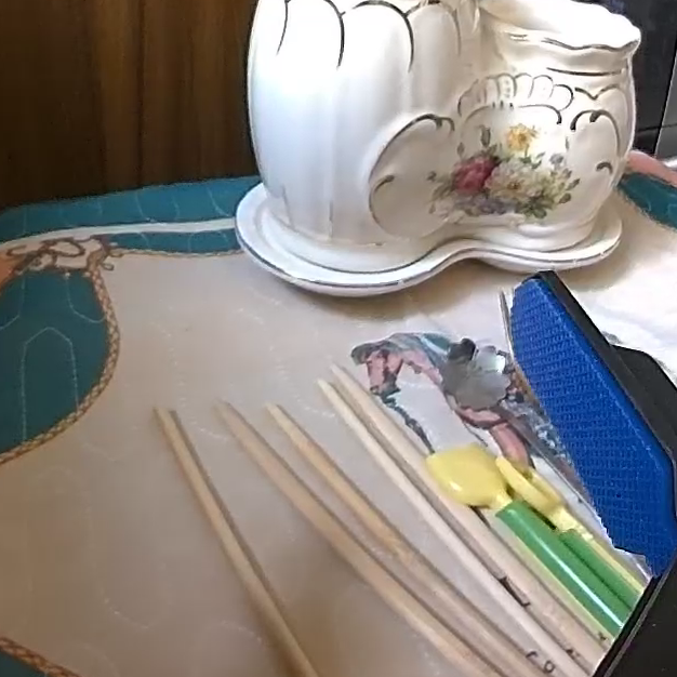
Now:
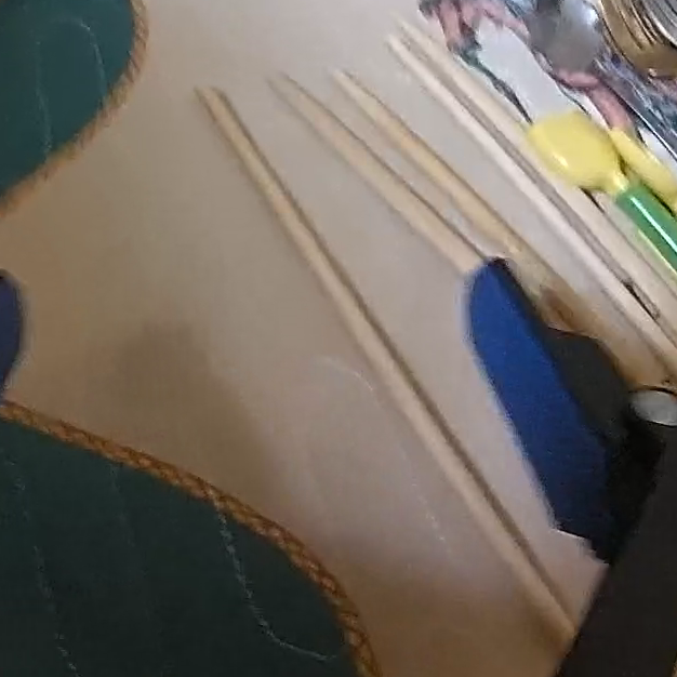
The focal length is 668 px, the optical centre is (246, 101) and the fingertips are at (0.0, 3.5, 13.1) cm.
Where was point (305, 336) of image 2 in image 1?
[214, 602]
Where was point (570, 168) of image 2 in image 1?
[460, 490]
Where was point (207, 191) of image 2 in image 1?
[150, 487]
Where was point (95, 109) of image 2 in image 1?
[68, 411]
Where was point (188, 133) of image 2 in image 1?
[141, 440]
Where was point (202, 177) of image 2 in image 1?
[148, 476]
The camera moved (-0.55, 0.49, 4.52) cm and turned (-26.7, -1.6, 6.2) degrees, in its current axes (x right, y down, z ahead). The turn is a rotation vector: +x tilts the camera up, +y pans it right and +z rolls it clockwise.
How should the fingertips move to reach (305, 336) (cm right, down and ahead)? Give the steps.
In image 1: (214, 602)
Lens distortion: too large to triangulate
Depth ~ 14.1 cm
Right of the camera ~ 1.3 cm
Down from the camera ~ 5.2 cm
Offset = (right, down, depth) - fingertips = (1.3, 5.2, 14.1) - (0.0, 3.5, 13.1) = (1.3, 1.7, 1.0) cm
Is that point where the fingertips would close? no
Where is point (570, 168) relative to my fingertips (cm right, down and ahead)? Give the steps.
In image 1: (460, 490)
Lens distortion: too large to triangulate
Depth ~ 15.9 cm
Right of the camera ~ 8.5 cm
Down from the camera ~ 1.7 cm
Offset = (right, down, depth) - fingertips = (8.5, 1.7, 15.9) - (0.0, 3.5, 13.1) = (8.5, -1.8, 2.8) cm
Is that point where the fingertips would close? no
